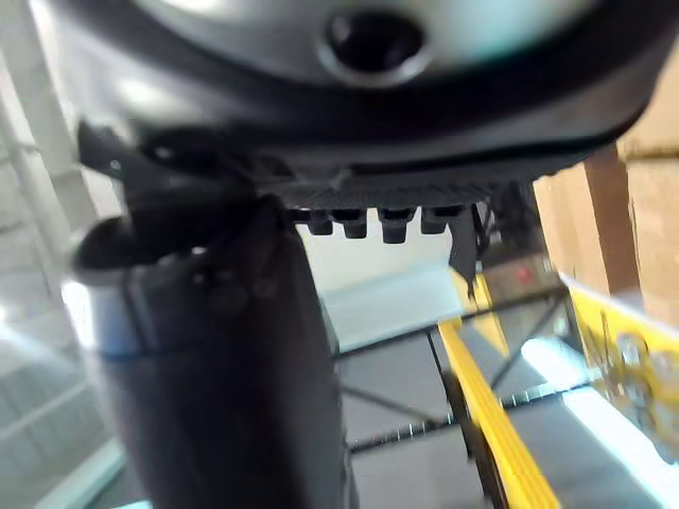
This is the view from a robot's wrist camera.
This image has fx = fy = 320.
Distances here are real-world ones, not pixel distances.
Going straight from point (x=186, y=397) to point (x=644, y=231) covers 505 mm.
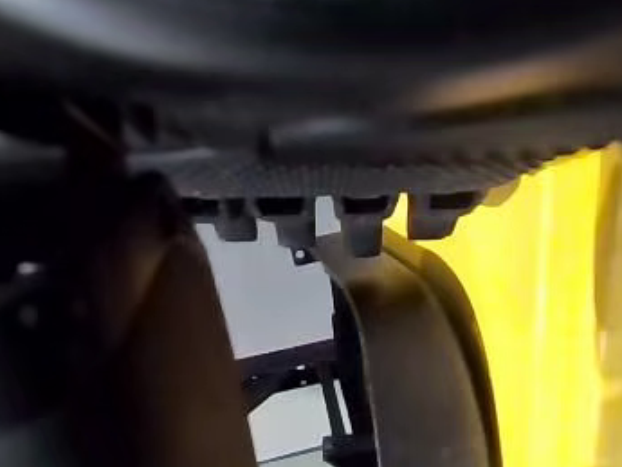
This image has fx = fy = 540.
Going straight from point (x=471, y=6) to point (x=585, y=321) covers 94 mm.
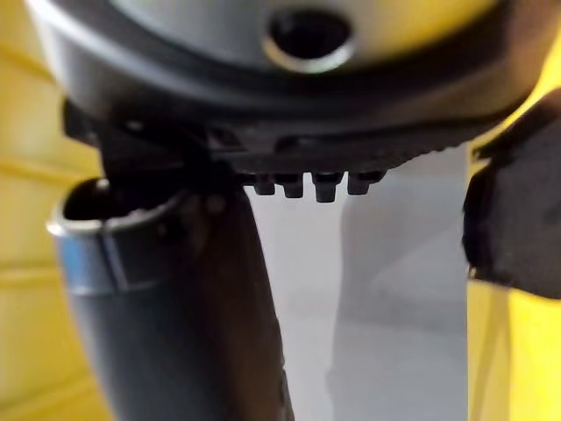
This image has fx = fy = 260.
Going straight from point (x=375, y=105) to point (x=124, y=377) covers 94 mm.
